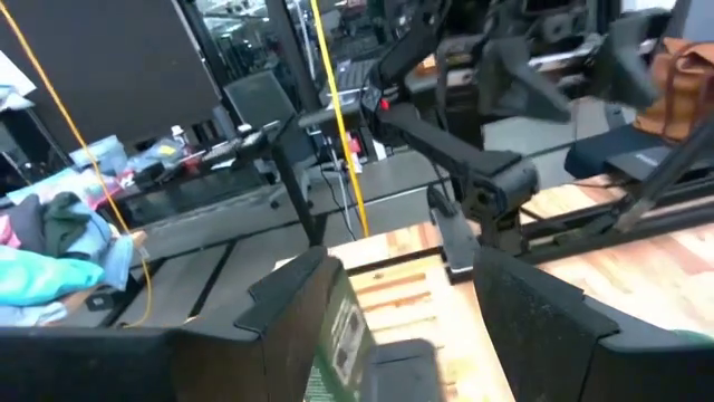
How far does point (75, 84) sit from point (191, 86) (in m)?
0.77

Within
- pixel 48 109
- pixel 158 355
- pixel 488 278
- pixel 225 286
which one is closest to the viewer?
pixel 158 355

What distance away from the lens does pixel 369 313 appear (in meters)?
0.28

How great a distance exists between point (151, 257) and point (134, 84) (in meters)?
1.38

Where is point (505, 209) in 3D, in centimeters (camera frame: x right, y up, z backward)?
(18.3, -0.4, -45.3)

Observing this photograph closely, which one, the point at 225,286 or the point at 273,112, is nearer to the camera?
the point at 225,286

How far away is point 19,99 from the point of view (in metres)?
2.41

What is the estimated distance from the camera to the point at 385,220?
2293 mm

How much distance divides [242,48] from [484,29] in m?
3.08

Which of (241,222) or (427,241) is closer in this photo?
(427,241)

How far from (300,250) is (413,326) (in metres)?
2.07

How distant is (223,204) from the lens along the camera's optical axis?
3518mm

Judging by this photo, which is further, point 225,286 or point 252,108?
point 252,108

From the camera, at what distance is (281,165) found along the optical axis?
6.525 feet

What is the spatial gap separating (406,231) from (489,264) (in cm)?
58.0

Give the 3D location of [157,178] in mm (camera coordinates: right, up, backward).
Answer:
(-974, 133, -1730)

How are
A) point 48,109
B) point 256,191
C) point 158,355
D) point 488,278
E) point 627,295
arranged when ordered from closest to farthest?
point 158,355, point 488,278, point 627,295, point 48,109, point 256,191

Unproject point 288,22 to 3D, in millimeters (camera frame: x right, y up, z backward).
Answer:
(-155, 395, -776)

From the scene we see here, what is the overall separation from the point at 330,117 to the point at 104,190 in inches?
60.31

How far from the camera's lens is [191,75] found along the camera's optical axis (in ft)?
8.15

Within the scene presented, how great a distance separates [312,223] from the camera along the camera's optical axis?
2.21 metres

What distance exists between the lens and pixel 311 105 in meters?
0.89

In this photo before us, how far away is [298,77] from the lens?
84.3cm
